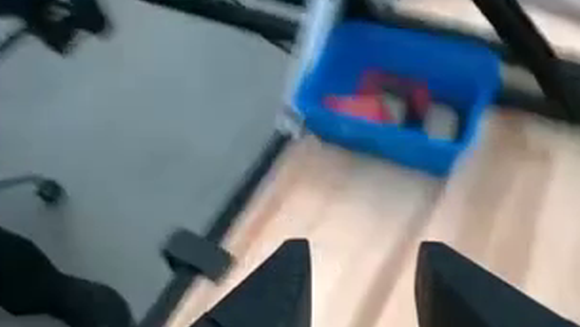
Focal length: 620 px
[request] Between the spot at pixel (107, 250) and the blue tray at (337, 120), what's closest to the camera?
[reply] blue tray at (337, 120)
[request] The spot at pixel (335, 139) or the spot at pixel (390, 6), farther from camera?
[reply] spot at pixel (390, 6)
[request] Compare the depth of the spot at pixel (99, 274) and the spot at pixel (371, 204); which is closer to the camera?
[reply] spot at pixel (371, 204)
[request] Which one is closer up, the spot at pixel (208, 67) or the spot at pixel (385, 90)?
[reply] spot at pixel (385, 90)
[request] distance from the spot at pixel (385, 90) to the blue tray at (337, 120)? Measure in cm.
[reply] 7.9
